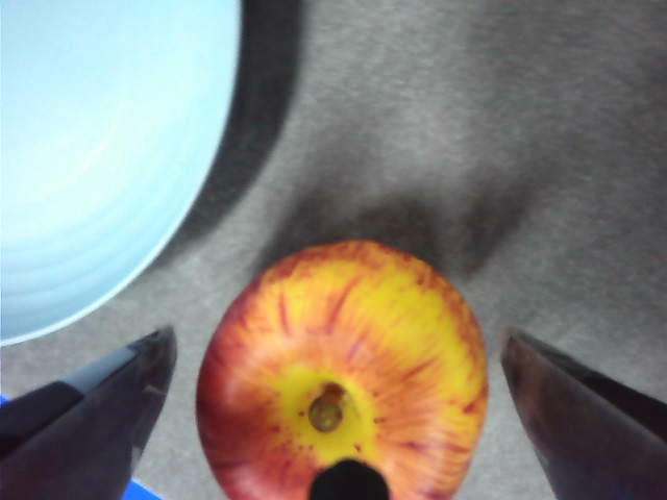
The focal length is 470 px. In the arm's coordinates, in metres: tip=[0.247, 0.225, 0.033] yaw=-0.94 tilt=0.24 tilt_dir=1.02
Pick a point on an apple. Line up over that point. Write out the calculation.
Apple: at (344, 365)
Going straight down, the gripper lands at: (341, 339)
Offset right in the picture ≈ 0.004 m
Offset up in the picture ≈ 0.008 m, after correcting for the viewing angle (in raw pixels, the point is below the landing spot)
Picture right, in the arm's axes = (cos(yaw), sin(yaw)) = (cos(-0.94), sin(-0.94)) = (0.590, -0.808)
Picture up, in the arm's axes = (-sin(yaw), cos(yaw)) = (0.808, 0.590)
Move = offset right * picture right + offset up * picture up = 0.004 * (0.590, -0.808) + 0.008 * (0.808, 0.590) = (0.009, 0.001) m
Goal = tip + move = (0.247, 0.225) + (0.009, 0.001) = (0.256, 0.226) m
Length of the move = sqrt(0.009^2 + 0.001^2) = 0.009 m
Lined up to begin with (within 0.02 m)? 0.009 < 0.02, so yes
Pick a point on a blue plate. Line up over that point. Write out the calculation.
Blue plate: at (95, 146)
Going straight down, the gripper lands at: (341, 339)
Offset right in the picture ≈ -0.081 m
Offset up in the picture ≈ 0.055 m
Picture right, in the arm's axes = (cos(yaw), sin(yaw)) = (cos(-0.94), sin(-0.94)) = (0.590, -0.808)
Picture up, in the arm's axes = (-sin(yaw), cos(yaw)) = (0.808, 0.590)
Move = offset right * picture right + offset up * picture up = -0.081 * (0.590, -0.808) + 0.055 * (0.808, 0.590) = (-0.003, 0.098) m
Goal = tip + move = (0.247, 0.225) + (-0.003, 0.098) = (0.244, 0.323) m
Length of the move = sqrt((-0.003)^2 + 0.098^2) = 0.098 m
Lined up to begin with (within 0.02 m)? 0.098 >= 0.02, so no
